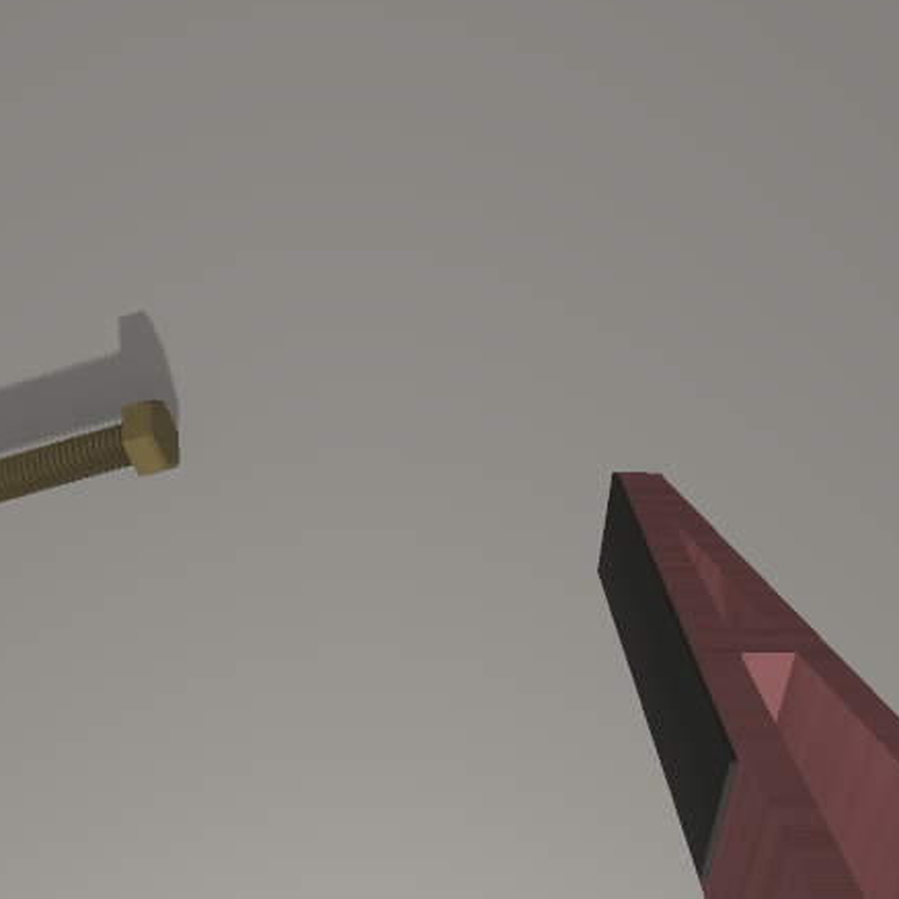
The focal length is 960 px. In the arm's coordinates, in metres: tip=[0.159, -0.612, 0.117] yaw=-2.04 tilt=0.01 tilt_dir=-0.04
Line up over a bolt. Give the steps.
Bolt: at (83, 456)
Where the gripper would land: (329, 226)
Offset right in the picture: about -0.053 m
Offset up in the picture: about -0.050 m
Picture right, in the arm's axes = (cos(yaw), sin(yaw)) = (cos(-2.04), sin(-2.04)) = (-0.452, -0.892)
Picture up, in the arm's axes = (-sin(yaw), cos(yaw)) = (0.892, -0.452)
Move = offset right * picture right + offset up * picture up = -0.053 * (-0.452, -0.892) + (-0.050) * (0.892, -0.452) = (-0.021, 0.070) m
Goal = tip + move = (0.159, -0.612) + (-0.021, 0.070) = (0.138, -0.542) m
Length of the move = sqrt((-0.021)^2 + 0.070^2) = 0.073 m
Already lined up (within 0.02 m)? 0.073 >= 0.02, so no
